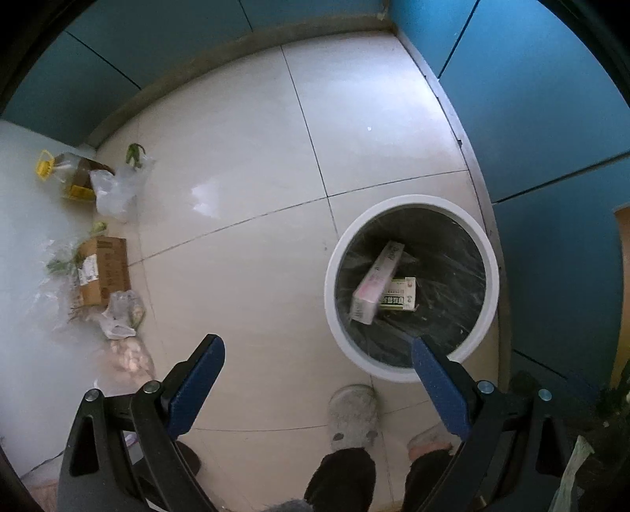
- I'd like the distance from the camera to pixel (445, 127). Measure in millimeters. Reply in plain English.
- Pixel (445, 127) is at a depth of 520 millimeters.
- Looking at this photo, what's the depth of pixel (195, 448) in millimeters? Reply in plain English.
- The distance from the camera to pixel (195, 448) is 632 millimeters.
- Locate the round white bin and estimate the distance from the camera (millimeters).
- (490, 276), 285 millimeters
